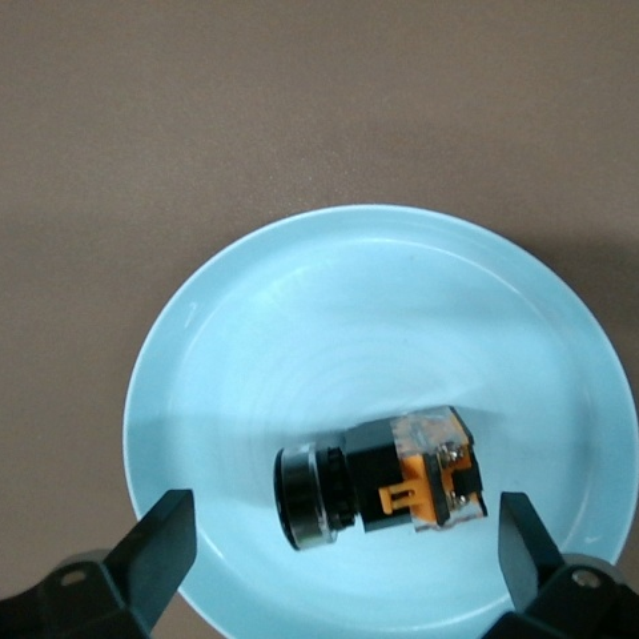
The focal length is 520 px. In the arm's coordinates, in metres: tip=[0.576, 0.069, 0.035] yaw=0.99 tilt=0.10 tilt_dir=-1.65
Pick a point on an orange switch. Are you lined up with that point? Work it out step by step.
Orange switch: pixel (378, 477)
Spot straight below the gripper: (350, 509)
Gap right in the image ≈ 0.010 m
Gap up in the image ≈ 0.012 m
Image right, in the arm's axes = (cos(yaw), sin(yaw)) = (cos(0.99), sin(0.99)) = (0.549, 0.836)
Image up, in the arm's axes = (-sin(yaw), cos(yaw)) = (-0.836, 0.549)
Move = gap right * image right + gap up * image up = 0.010 * (0.549, 0.836) + 0.012 * (-0.836, 0.549) = (-0.005, 0.015) m
New position = tip + move = (0.576, 0.069) + (-0.005, 0.015) = (0.571, 0.084) m
Distance to move = sqrt((-0.005)^2 + 0.015^2) = 0.016 m
Lined up (within 0.02 m)? 0.016 < 0.02, so yes
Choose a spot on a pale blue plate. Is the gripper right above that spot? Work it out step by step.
Pale blue plate: pixel (348, 278)
Spot straight below the gripper: (350, 509)
Gap right in the image ≈ -0.002 m
Gap up in the image ≈ 0.075 m
Image right, in the arm's axes = (cos(yaw), sin(yaw)) = (cos(0.99), sin(0.99)) = (0.549, 0.836)
Image up, in the arm's axes = (-sin(yaw), cos(yaw)) = (-0.836, 0.549)
Move = gap right * image right + gap up * image up = -0.002 * (0.549, 0.836) + 0.075 * (-0.836, 0.549) = (-0.064, 0.040) m
New position = tip + move = (0.576, 0.069) + (-0.064, 0.040) = (0.512, 0.109) m
Distance to move = sqrt((-0.064)^2 + 0.040^2) = 0.075 m
Lined up (within 0.02 m)? 0.075 >= 0.02, so no
